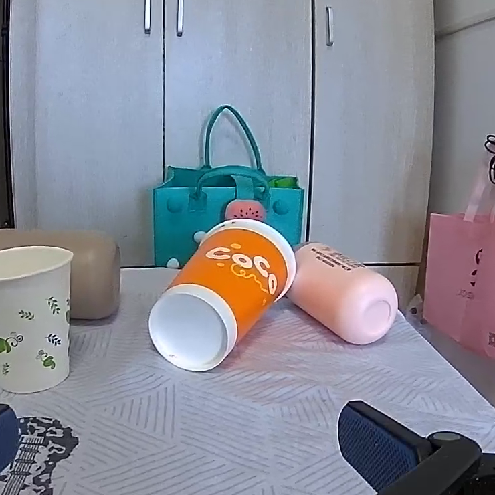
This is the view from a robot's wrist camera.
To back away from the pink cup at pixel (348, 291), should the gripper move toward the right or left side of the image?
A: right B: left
B
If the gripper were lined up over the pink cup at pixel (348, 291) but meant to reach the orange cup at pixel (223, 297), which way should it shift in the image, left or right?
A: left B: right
A
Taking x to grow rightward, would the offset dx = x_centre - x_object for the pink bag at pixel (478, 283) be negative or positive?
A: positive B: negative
B
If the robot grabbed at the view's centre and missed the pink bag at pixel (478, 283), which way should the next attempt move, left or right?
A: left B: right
B
